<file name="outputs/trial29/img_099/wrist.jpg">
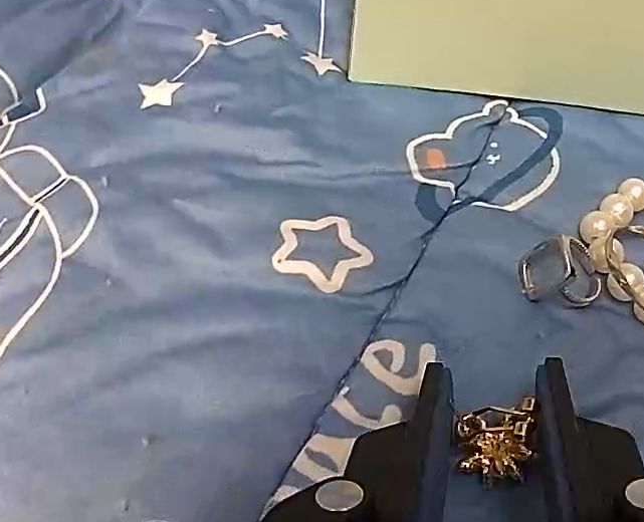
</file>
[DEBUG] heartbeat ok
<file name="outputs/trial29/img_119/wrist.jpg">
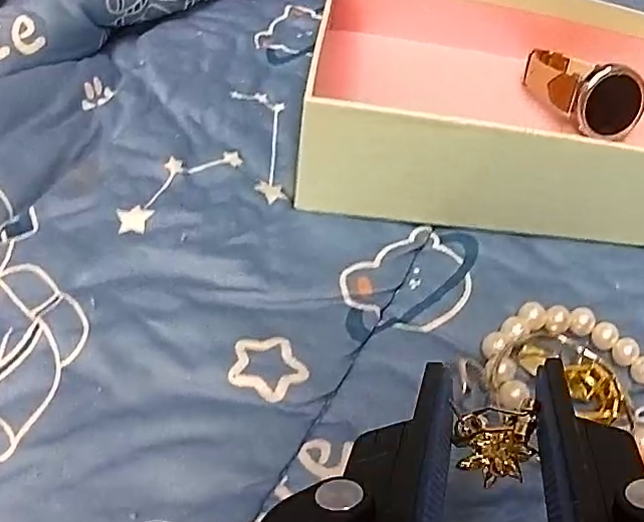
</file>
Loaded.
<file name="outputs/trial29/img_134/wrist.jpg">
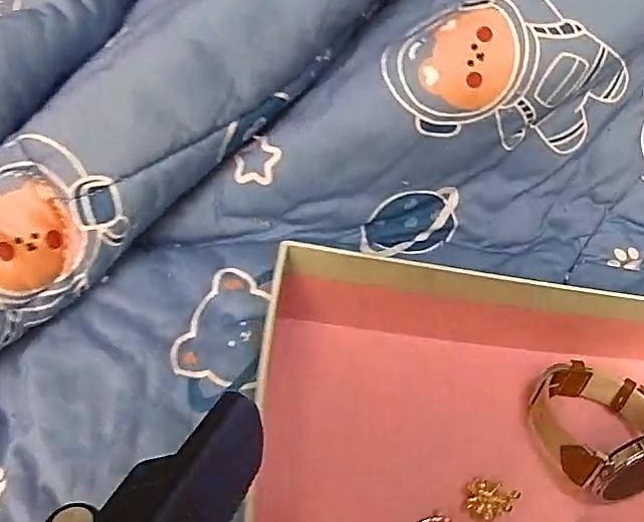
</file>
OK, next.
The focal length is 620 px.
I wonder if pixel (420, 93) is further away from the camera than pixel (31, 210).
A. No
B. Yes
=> B
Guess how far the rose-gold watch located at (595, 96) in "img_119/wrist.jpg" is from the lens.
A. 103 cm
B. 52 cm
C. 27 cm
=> C
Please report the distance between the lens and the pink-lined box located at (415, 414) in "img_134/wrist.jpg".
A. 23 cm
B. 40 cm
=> A
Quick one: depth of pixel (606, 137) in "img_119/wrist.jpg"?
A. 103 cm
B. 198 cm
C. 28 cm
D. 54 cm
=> C
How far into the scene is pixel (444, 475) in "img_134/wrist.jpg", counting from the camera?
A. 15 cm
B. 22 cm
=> B
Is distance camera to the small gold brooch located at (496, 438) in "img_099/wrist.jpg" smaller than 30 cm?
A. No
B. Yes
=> B
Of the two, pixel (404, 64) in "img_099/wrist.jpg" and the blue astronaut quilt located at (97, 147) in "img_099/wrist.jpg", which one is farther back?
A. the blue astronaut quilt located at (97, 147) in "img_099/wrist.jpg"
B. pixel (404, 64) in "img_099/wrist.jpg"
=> B
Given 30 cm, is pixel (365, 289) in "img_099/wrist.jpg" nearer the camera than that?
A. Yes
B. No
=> A
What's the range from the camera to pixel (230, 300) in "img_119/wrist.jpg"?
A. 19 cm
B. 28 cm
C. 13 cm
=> A
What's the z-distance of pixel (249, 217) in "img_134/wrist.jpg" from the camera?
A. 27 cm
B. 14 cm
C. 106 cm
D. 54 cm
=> A
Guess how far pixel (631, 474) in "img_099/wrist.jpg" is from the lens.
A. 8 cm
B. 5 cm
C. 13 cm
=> A
